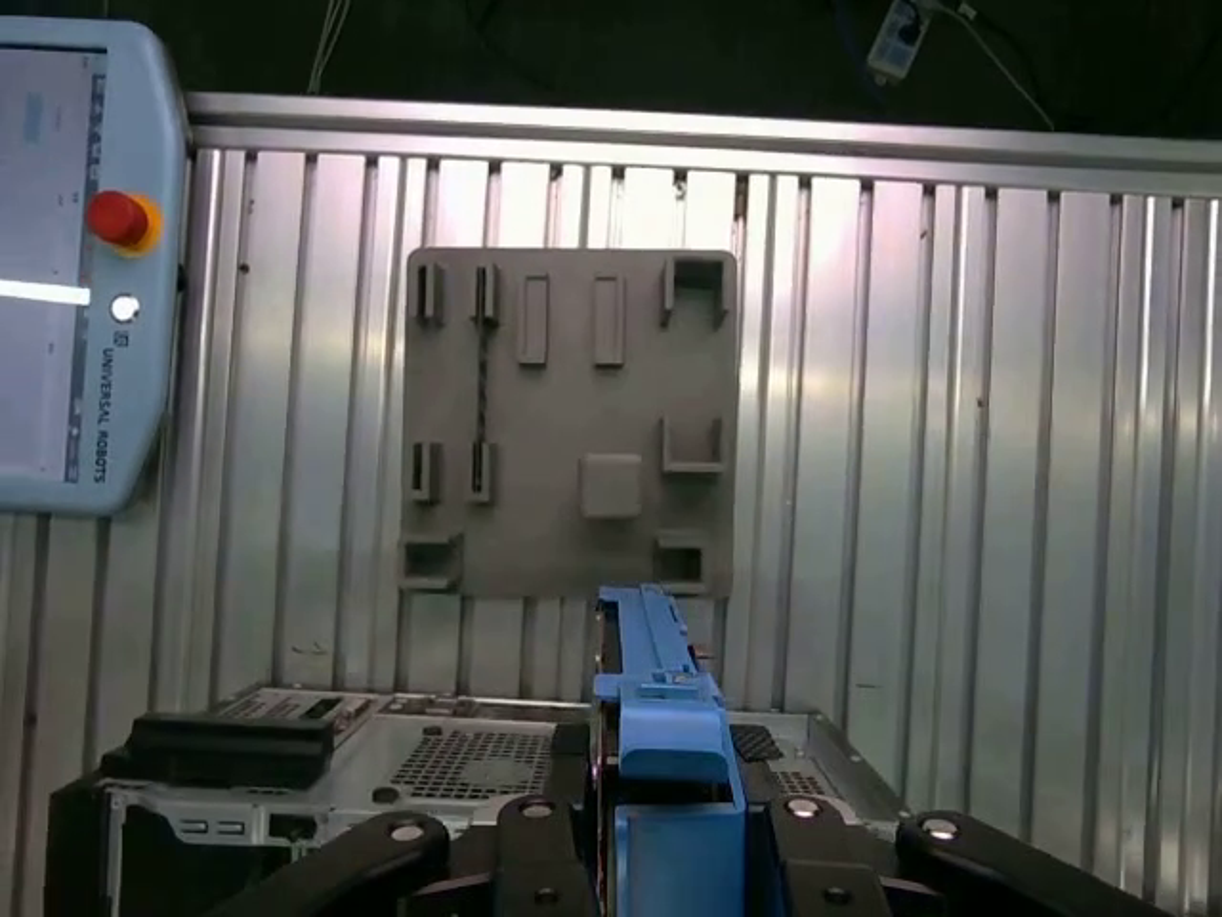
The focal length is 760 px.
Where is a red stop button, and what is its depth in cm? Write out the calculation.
Pixel: (117, 218)
Opposite edges: (110, 243), (126, 196)
Size in the image = √((126 − 110)² + (243 − 196)²) = 50 px
Real size ≈ 2.8 cm
Distance from the camera = focal length × real size / size in the image = 760 × 2.8 / 50 = 42.6 cm
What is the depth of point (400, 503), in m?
0.481
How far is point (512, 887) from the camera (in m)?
0.090
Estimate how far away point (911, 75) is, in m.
1.313
